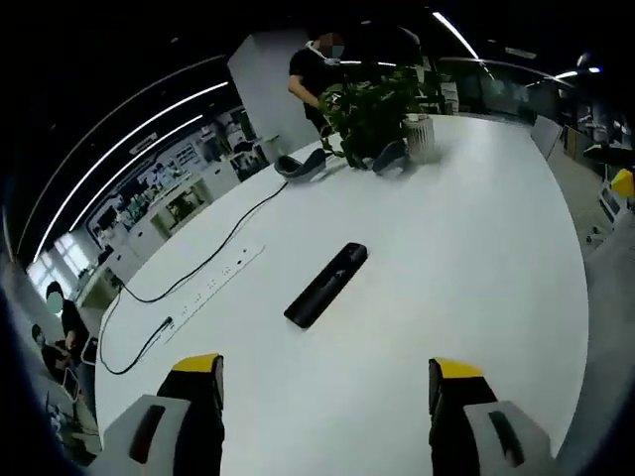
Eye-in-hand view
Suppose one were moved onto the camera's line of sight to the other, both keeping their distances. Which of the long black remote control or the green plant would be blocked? the green plant
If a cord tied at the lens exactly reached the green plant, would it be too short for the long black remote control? no
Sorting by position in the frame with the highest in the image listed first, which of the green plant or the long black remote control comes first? the green plant
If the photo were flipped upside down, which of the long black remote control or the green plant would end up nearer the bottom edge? the green plant
